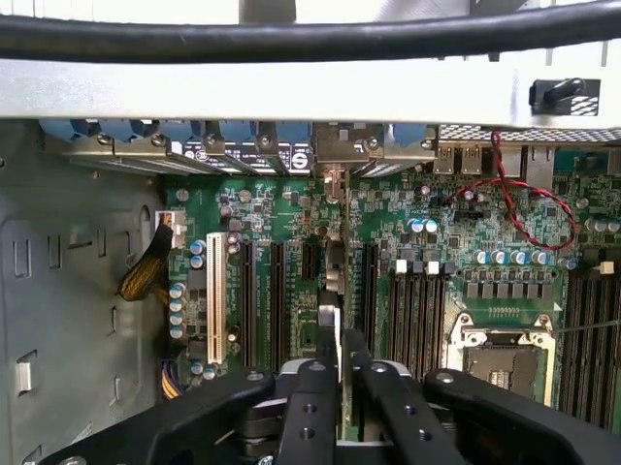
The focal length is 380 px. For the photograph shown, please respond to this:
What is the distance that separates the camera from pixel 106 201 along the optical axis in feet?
0.629

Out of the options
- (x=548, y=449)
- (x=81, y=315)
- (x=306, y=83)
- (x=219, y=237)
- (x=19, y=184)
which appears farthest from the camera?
(x=219, y=237)

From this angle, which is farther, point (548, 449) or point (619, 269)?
point (619, 269)

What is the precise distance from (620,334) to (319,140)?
26.8 centimetres

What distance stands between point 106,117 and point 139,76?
0.047ft

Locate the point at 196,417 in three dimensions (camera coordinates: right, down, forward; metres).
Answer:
(-0.026, 0.041, 0.086)

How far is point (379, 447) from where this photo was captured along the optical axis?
8.1cm

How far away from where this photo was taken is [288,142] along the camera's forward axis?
14.2 centimetres

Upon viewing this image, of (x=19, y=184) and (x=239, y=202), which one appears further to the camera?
(x=239, y=202)

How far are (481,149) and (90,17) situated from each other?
276 millimetres

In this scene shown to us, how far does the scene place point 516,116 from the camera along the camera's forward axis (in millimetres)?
103

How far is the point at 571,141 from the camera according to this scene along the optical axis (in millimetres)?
217

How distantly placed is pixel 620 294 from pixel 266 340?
0.246 m

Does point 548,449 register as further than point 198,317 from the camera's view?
No

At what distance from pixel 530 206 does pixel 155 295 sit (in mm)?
260

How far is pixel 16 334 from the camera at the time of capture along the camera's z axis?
13.4cm

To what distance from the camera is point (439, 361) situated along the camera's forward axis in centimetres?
26.3

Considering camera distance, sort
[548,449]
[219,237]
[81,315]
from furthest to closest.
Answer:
1. [219,237]
2. [81,315]
3. [548,449]

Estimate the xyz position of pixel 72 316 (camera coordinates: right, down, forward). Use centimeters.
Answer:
(-10.4, 3.5, 16.6)

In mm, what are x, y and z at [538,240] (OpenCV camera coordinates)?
(156, 3, 258)

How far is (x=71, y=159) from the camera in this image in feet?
0.493

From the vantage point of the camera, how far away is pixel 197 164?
18.5 centimetres

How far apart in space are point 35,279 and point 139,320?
9.8 centimetres
